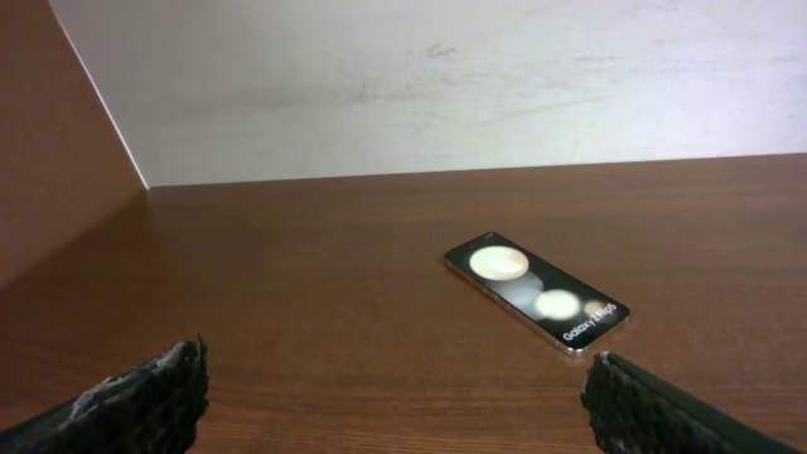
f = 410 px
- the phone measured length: 0.162 meters
